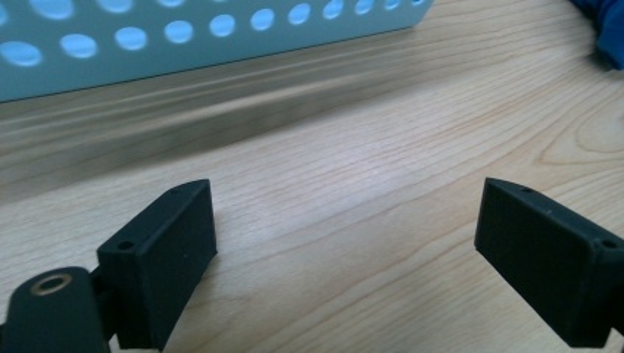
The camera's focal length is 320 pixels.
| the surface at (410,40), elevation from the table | 0.000 metres |
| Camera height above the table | 0.110 metres |
